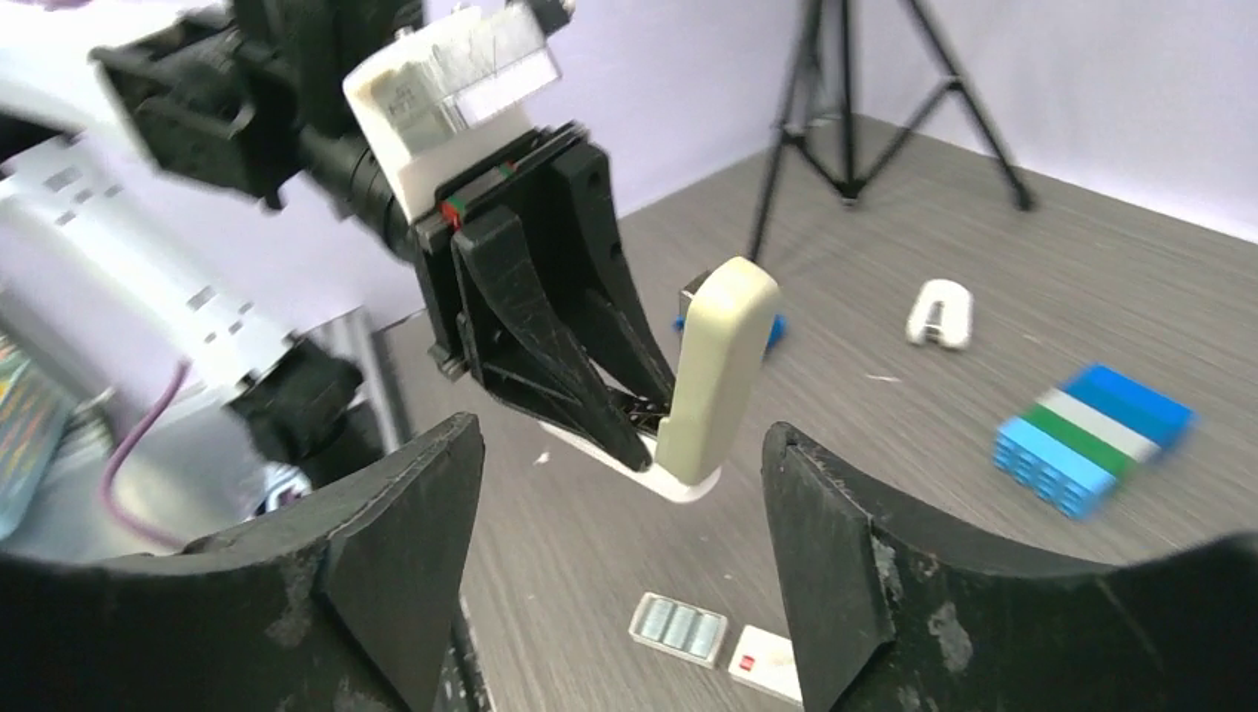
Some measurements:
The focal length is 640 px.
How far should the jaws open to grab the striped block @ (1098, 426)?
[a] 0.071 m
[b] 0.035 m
a
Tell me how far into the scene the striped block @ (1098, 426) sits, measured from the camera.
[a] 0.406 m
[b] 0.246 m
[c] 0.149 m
a
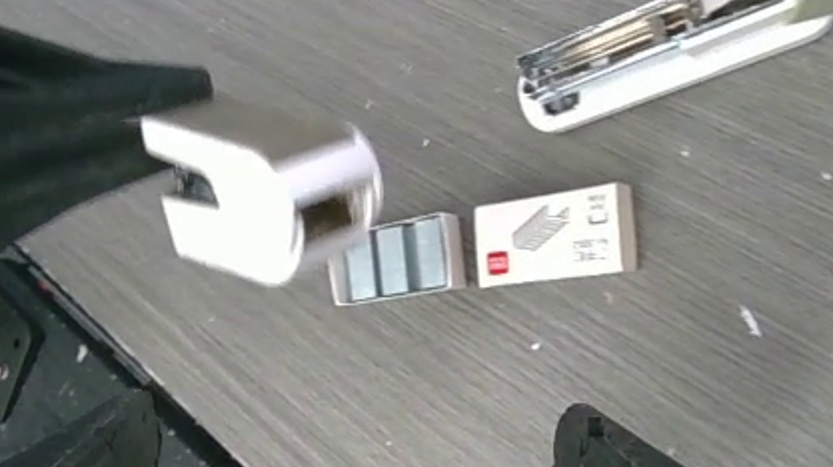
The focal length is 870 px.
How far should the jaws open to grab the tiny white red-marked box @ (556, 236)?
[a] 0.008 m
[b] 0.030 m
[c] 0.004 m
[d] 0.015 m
b
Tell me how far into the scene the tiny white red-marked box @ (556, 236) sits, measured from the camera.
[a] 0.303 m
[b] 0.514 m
a
